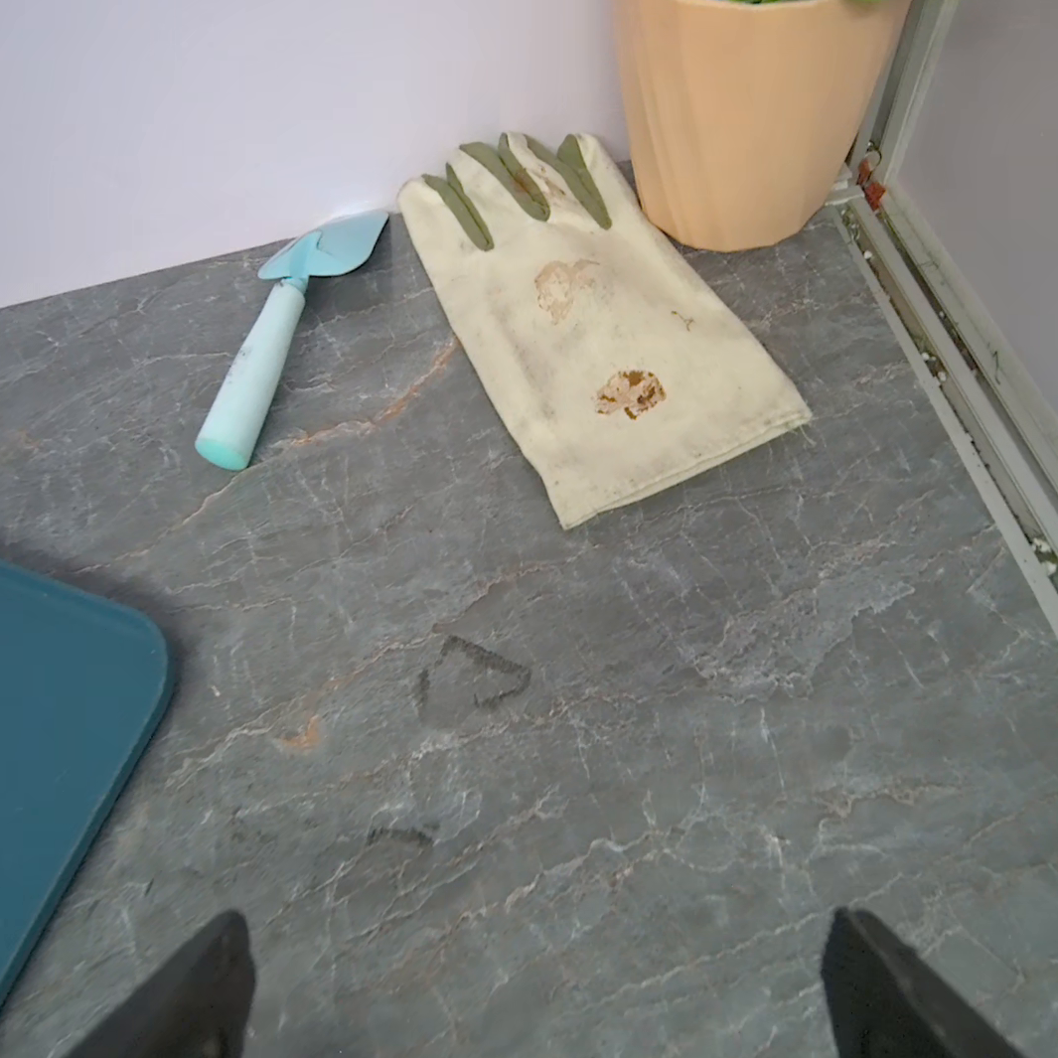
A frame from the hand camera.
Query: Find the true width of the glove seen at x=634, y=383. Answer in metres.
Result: Best guess: 0.123 metres.
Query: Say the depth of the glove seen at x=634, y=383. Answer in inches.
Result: Roughly 13.1 inches.
